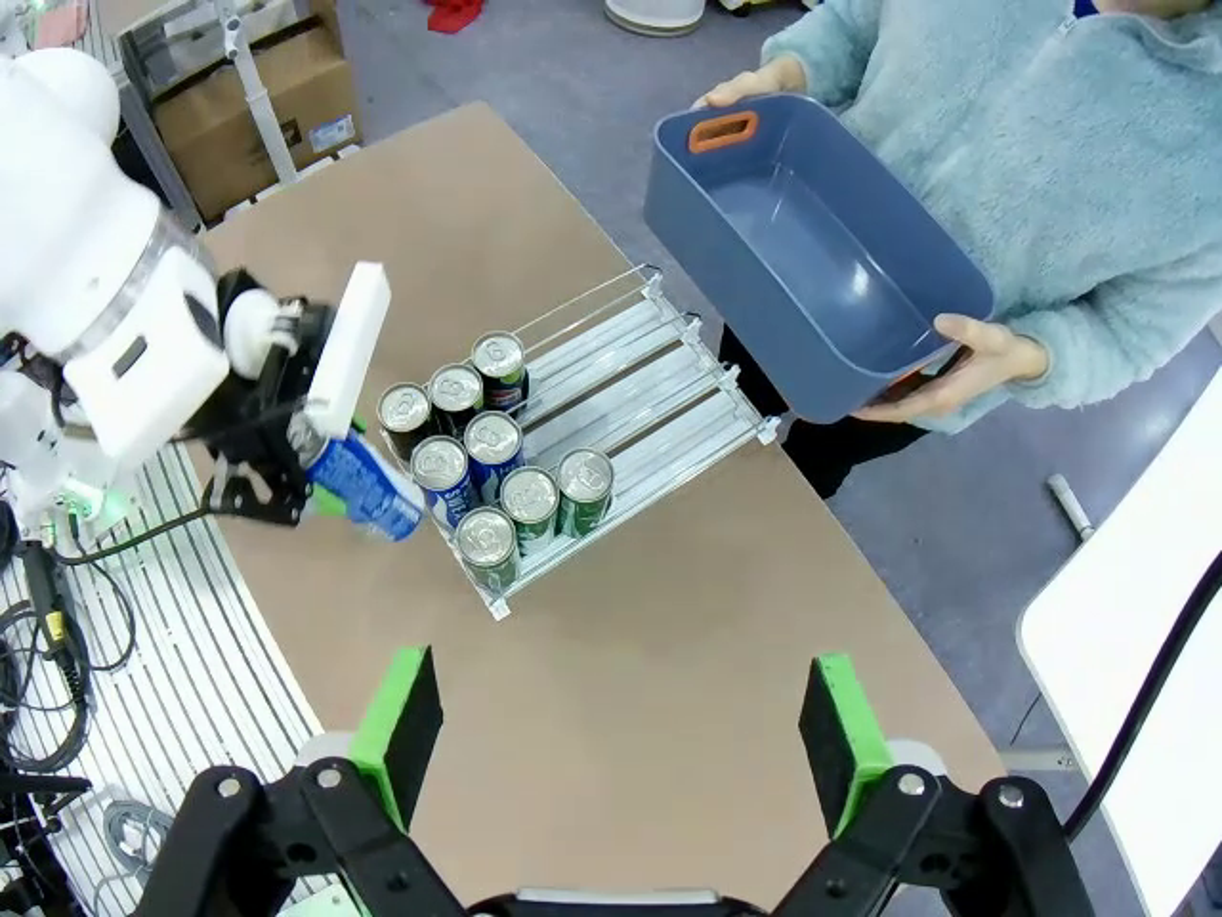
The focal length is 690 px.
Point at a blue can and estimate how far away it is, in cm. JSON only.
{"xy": [440, 459], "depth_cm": 59.4}
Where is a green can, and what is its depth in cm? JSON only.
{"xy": [583, 476], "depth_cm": 60.3}
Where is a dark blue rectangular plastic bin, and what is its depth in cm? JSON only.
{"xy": [816, 256], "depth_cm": 61.6}
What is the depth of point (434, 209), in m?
0.86
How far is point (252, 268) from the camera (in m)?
0.81
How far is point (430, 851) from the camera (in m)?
0.61
